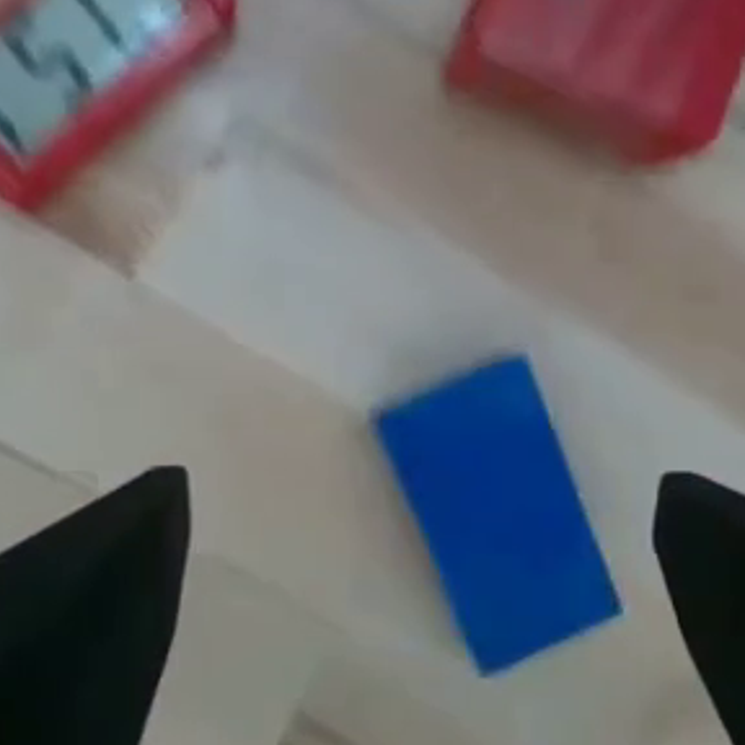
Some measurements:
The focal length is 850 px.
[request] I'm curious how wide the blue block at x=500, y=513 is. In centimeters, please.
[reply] 3.3 cm
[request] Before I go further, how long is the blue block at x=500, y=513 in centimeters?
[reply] 6.0 cm
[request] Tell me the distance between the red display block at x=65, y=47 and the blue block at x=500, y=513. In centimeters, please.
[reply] 12.5 cm
